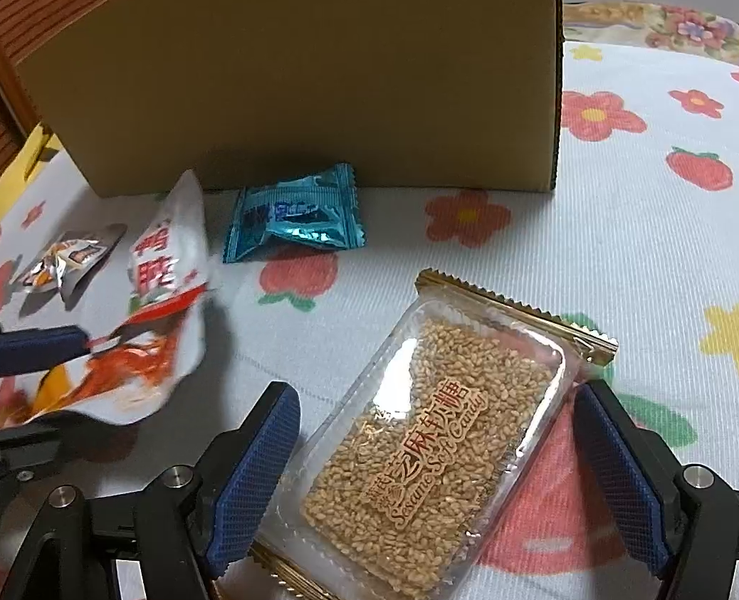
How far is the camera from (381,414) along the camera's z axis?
11.2 cm

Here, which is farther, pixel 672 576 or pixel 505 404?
pixel 505 404

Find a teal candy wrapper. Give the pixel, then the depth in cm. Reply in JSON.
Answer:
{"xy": [295, 223], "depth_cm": 17.4}

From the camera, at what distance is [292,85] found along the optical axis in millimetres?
156

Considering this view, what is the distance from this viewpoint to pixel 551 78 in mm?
123

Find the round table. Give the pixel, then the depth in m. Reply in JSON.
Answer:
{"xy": [698, 258], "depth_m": 0.127}

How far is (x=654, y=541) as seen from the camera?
0.056 metres

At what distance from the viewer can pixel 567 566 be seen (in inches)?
3.46

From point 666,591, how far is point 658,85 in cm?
26.7

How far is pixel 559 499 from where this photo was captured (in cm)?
9.9

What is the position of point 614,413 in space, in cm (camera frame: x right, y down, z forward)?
(5.5, 2.7, 8.7)

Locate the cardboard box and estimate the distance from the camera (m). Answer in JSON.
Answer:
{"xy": [320, 45], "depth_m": 0.137}

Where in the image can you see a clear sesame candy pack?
[427,472]

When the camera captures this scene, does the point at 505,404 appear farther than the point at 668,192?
No

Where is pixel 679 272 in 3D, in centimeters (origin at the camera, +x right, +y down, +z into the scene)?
(10.9, -0.8, 12.7)

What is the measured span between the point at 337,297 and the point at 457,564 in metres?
0.100

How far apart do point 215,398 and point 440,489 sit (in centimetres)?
8.7

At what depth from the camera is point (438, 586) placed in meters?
0.089

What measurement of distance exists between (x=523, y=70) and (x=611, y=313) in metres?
0.086

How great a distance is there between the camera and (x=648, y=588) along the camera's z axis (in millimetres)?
76

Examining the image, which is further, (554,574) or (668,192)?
(668,192)
